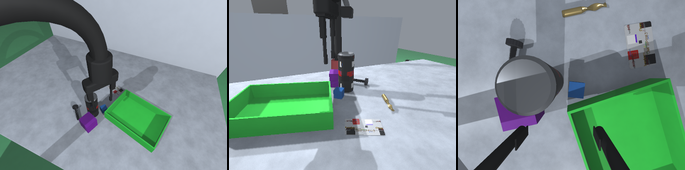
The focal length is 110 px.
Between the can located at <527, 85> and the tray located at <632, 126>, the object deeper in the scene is the tray.
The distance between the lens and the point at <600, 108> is 9.1 inches.
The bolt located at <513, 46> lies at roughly 8.1 inches from the camera.
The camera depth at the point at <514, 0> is 8.6 inches.
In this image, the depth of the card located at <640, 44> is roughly 8.9 inches.
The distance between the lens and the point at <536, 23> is 8.7 inches.
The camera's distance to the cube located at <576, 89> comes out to 8.0 inches.
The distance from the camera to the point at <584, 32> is 8.8 inches.
